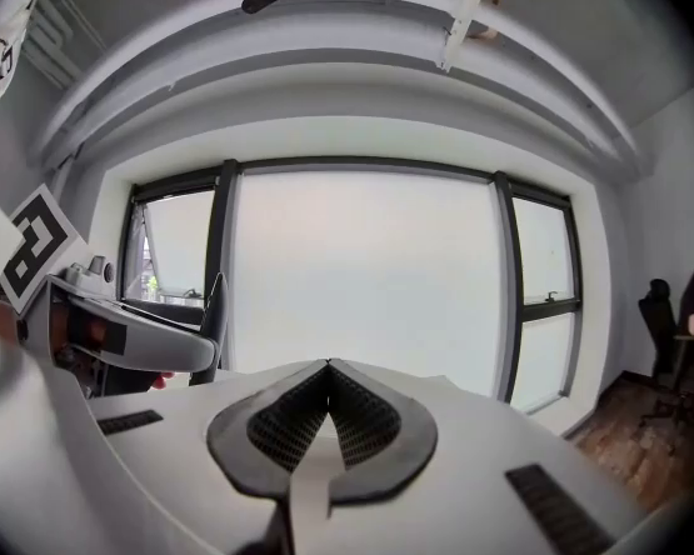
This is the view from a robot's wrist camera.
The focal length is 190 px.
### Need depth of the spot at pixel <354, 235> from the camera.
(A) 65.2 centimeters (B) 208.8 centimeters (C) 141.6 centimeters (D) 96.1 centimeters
(D) 96.1 centimeters

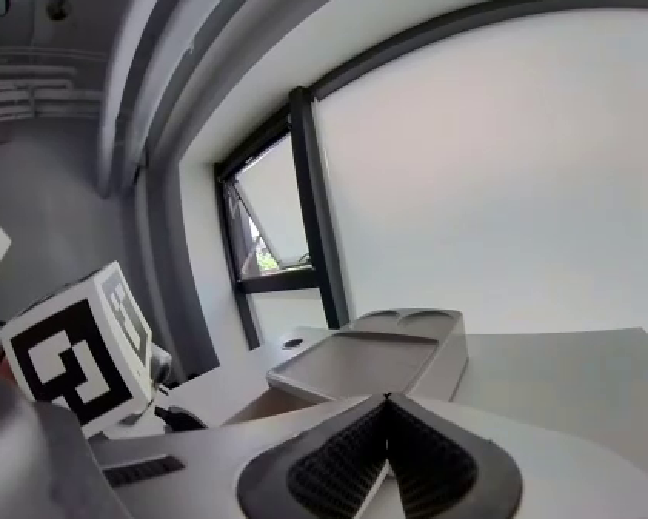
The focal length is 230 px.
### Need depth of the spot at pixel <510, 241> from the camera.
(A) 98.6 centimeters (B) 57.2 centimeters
(B) 57.2 centimeters

